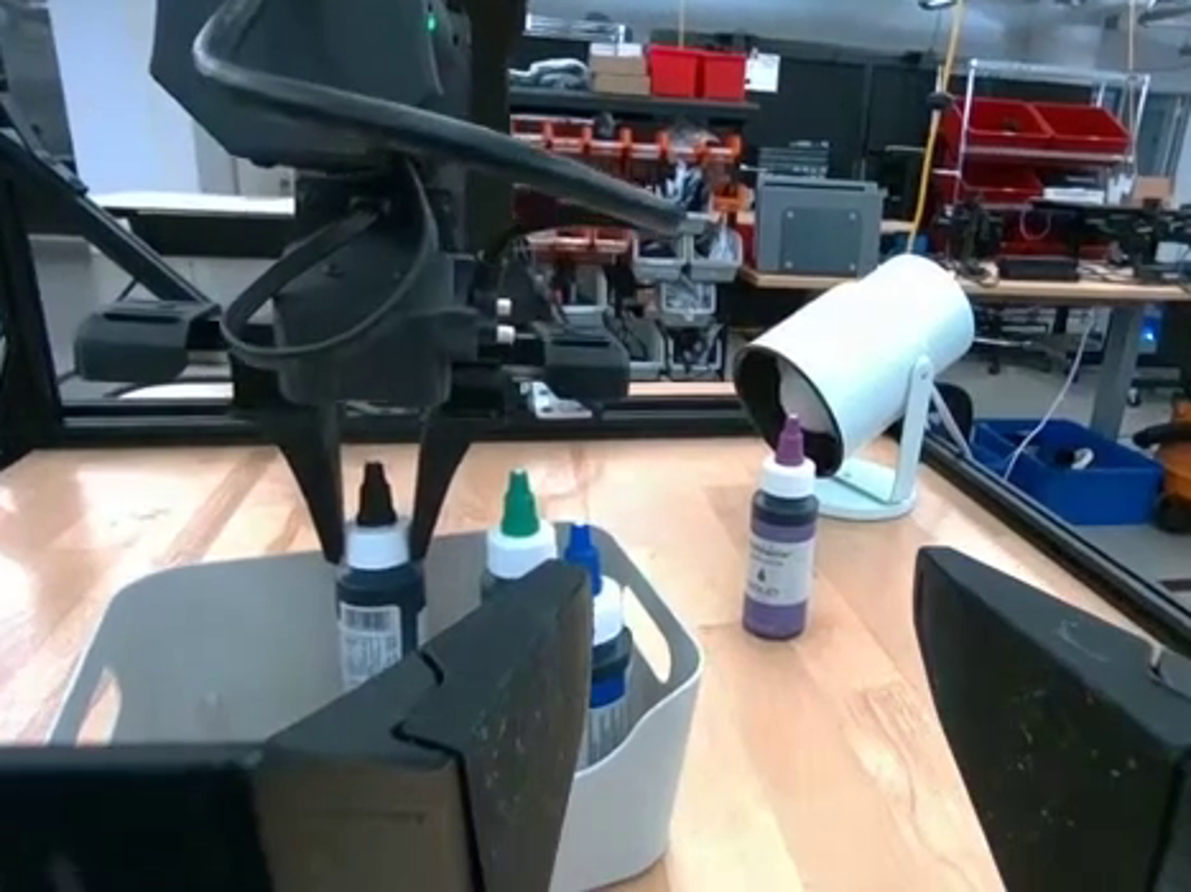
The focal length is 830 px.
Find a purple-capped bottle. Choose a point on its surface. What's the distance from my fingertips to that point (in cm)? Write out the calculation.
Where the fingertips would meet: pixel (759, 576), depth ≈ 10.9 cm
Purple-capped bottle: pixel (779, 536), depth ≈ 42.4 cm
Forward = object depth - fingertip depth = 42.4 - 10.9 = 31.5 cm
Right of the fingertips ≈ 4.1 cm
Down from the fingertips ≈ 3.3 cm
Straight-line distance = √(forward² + right² + down²) = √(31.5² + 4.1² + 3.3²) = 31.9 cm
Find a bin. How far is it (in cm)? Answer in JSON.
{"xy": [192, 651], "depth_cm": 32.3}
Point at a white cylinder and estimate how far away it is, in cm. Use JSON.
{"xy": [863, 358], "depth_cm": 55.2}
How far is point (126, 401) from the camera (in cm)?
70.1
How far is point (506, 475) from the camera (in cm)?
64.3
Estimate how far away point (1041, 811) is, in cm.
7.6
